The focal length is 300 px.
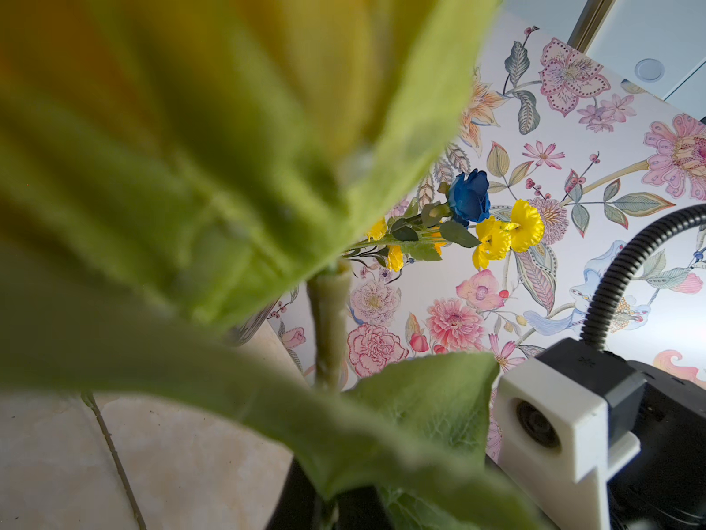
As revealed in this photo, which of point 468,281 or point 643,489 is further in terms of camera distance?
point 468,281

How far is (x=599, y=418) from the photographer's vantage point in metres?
0.114

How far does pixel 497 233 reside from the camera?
0.437 m

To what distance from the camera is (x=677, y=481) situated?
0.164m

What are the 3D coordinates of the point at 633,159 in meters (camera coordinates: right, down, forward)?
(0.579, -0.206, 0.658)

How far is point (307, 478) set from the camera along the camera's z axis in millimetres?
67

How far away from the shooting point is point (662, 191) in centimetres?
63.9

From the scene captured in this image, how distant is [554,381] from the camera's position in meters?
0.127

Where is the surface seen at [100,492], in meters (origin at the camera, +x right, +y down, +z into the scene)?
(-0.224, 0.188, 0.250)

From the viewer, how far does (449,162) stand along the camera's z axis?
0.756m

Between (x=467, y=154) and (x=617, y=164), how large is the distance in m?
0.292

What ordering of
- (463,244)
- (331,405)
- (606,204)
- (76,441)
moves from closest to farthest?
(331,405)
(76,441)
(463,244)
(606,204)

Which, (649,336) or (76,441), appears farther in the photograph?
(649,336)

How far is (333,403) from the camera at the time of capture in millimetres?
83

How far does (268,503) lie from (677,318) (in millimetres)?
772

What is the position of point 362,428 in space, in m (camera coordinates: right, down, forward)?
(0.002, 0.039, 0.078)

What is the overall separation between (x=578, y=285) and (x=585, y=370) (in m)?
0.643

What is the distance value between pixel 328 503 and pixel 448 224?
1.199 feet

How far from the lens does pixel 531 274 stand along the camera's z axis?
0.678 m

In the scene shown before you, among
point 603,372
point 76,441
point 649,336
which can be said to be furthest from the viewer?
point 649,336

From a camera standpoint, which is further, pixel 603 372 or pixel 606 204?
pixel 606 204

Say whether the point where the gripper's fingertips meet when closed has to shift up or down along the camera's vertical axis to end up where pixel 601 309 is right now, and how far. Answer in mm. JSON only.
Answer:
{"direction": "up", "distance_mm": 28}

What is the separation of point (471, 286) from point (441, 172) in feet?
0.895

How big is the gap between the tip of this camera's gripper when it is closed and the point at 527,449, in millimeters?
96

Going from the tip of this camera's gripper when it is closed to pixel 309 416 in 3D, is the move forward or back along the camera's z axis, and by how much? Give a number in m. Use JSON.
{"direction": "back", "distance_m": 0.019}

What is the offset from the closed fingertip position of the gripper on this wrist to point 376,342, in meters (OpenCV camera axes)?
(0.061, 0.129, 0.644)

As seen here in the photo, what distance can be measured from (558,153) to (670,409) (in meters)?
0.677
